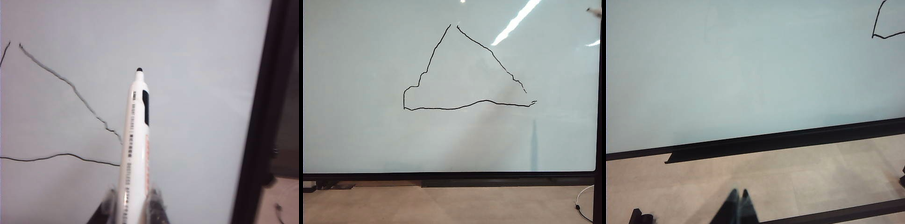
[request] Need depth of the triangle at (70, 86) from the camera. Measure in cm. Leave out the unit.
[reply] 33.8
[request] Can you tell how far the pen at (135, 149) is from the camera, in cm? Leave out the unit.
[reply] 10.3
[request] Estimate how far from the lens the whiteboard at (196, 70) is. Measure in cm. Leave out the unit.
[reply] 30.7
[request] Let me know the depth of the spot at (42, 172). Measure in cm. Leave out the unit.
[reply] 38.8
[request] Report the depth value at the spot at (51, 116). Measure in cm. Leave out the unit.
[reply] 35.6
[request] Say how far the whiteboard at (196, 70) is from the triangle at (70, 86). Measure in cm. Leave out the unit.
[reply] 19.7
